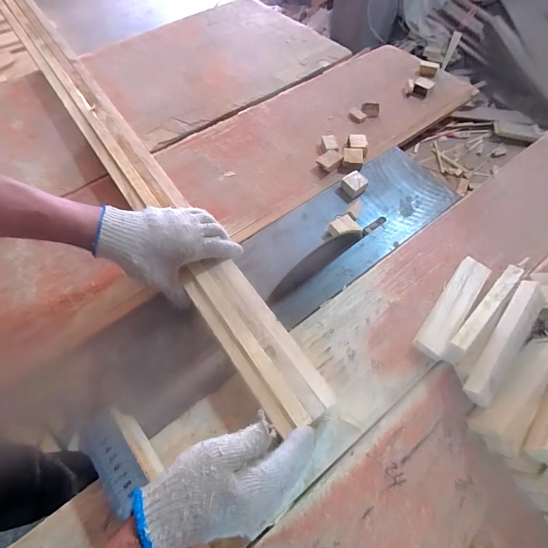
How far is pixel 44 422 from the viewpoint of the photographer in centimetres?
39.3

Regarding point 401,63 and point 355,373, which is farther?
point 401,63

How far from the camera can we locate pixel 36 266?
496 mm

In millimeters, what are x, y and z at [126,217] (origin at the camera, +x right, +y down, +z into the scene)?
(-173, -66, 395)

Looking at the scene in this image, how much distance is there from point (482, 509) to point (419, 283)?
26.5 centimetres

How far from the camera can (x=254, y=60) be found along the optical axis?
30.08 inches

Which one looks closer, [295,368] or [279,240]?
[295,368]

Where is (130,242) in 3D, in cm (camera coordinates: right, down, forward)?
(-16.2, -3.6, 38.0)

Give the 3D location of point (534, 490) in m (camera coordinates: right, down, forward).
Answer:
(0.267, 0.222, 0.345)

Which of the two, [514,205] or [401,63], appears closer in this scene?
[514,205]

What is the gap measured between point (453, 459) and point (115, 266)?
1.626 feet

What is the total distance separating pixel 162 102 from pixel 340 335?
0.577 meters

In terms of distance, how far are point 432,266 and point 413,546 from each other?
1.107 ft

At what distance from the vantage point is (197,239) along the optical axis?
1.353 feet

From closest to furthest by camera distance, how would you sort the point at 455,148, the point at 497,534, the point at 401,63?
the point at 497,534 < the point at 401,63 < the point at 455,148

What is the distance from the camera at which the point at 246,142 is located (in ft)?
2.044

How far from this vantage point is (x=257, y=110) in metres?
0.679

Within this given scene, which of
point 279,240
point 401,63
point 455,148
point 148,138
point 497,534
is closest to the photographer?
point 497,534

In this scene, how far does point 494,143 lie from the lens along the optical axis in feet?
5.542

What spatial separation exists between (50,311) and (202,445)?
0.987 feet

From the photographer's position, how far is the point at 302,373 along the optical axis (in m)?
0.370

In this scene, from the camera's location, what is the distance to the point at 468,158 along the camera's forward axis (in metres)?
1.702

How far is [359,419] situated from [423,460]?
0.077m
